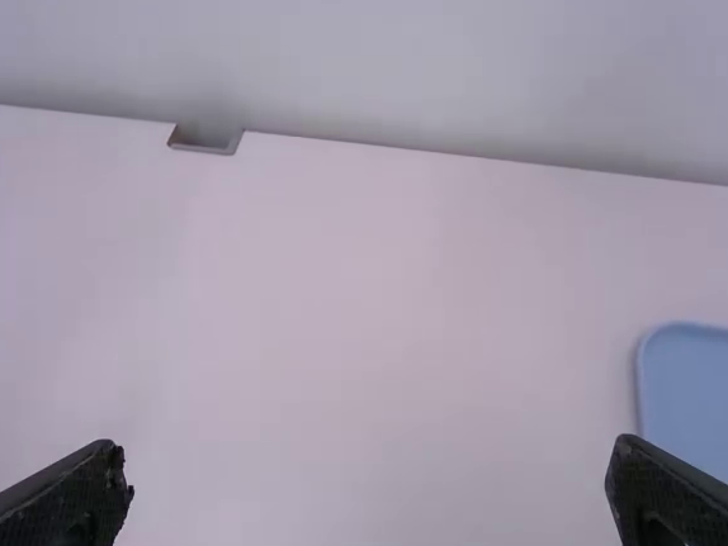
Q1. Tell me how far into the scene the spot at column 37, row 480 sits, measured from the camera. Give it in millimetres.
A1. 74

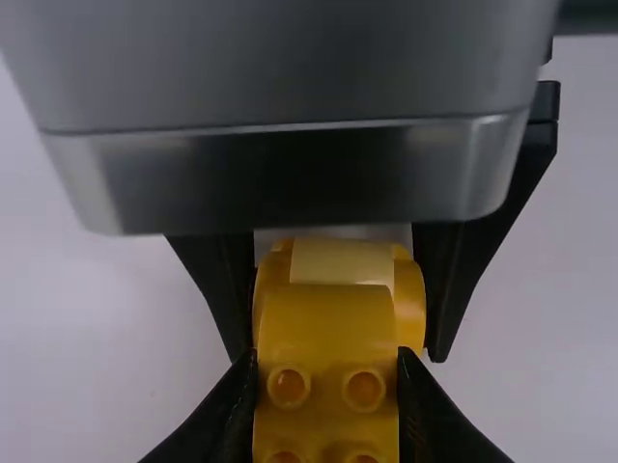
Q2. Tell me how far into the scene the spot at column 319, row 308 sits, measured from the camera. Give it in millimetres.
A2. 93

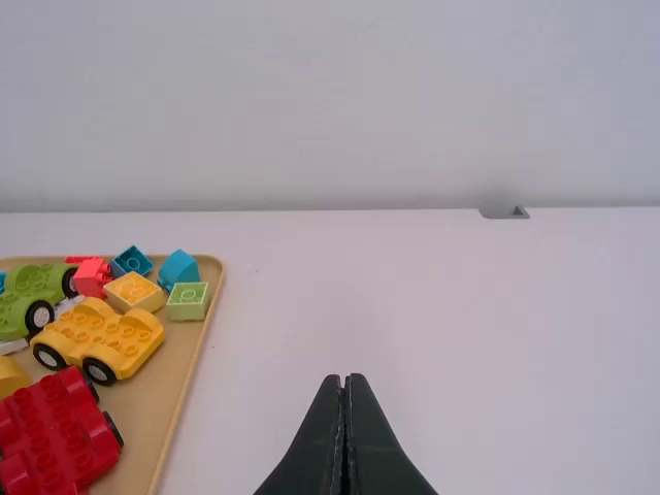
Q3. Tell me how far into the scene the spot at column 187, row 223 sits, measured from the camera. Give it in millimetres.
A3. 532

